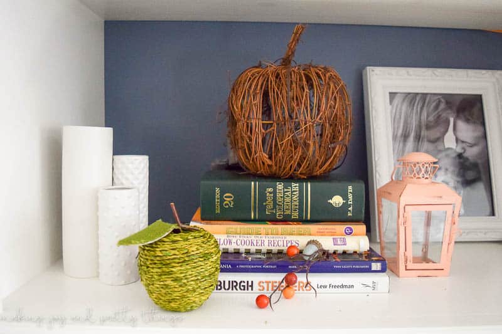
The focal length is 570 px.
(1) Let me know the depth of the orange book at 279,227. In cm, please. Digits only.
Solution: 69.3
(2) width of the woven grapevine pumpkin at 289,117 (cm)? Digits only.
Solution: 16.1
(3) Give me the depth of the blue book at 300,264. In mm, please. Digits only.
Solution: 661
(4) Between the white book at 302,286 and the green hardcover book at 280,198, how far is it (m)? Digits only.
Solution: 0.112
